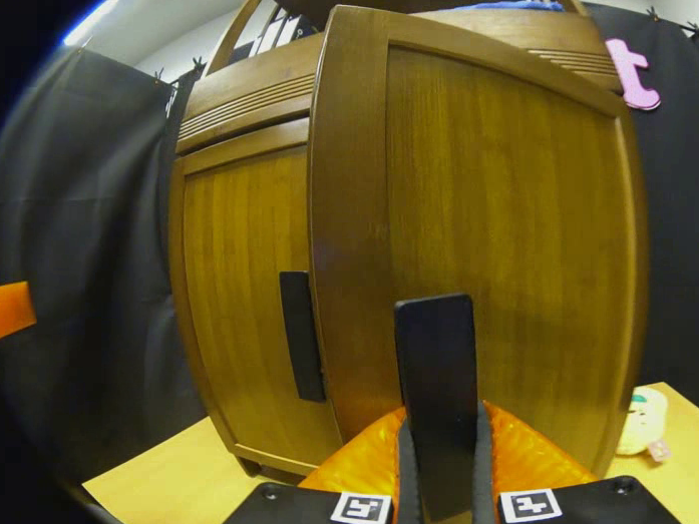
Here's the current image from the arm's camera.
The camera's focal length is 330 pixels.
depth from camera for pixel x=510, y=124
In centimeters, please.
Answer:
16.7
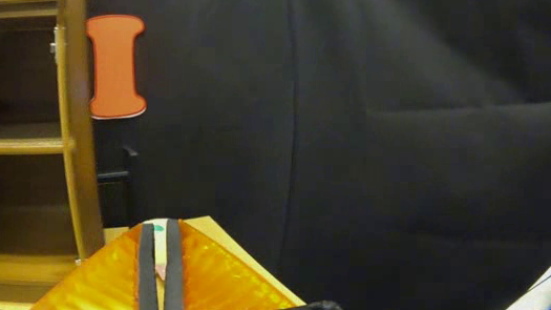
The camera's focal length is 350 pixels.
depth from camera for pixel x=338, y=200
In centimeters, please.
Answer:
101.0
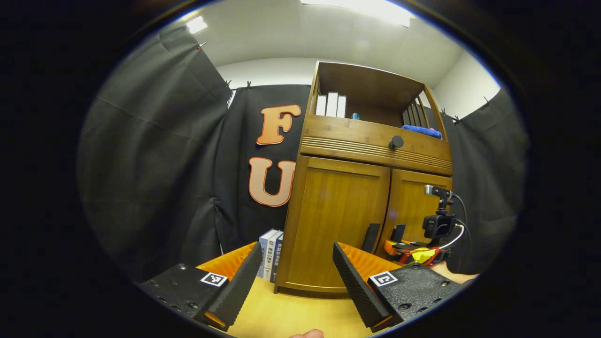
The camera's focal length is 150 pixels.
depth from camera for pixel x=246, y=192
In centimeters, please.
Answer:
94.4
